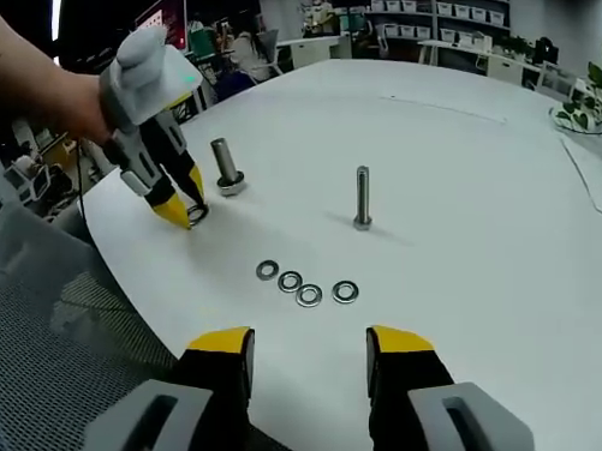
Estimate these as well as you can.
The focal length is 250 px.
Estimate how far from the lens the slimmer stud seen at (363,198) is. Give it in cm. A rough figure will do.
21 cm
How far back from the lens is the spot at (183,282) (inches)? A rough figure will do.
9 in
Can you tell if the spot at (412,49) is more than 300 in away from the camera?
no
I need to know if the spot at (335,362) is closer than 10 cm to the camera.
no
